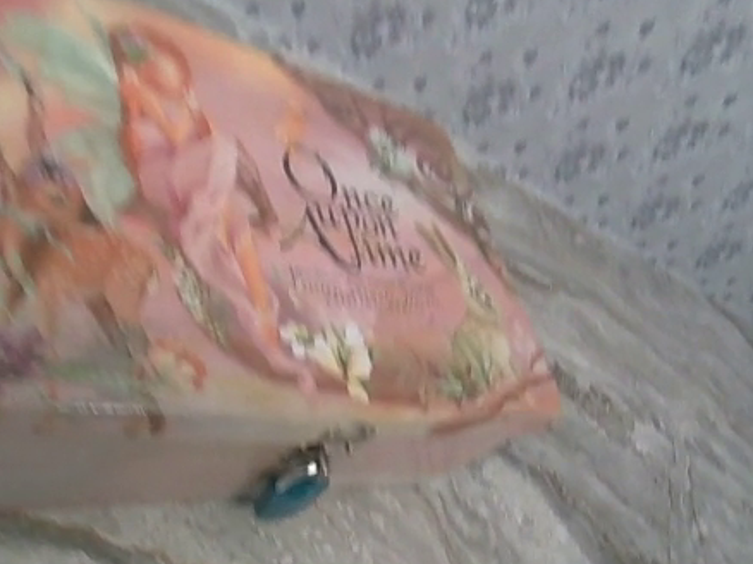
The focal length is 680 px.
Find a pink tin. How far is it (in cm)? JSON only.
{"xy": [202, 260], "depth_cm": 21.7}
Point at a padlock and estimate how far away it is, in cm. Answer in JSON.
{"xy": [291, 482], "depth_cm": 24.8}
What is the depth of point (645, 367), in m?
0.564
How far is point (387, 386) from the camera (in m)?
0.239
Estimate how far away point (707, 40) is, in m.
0.520
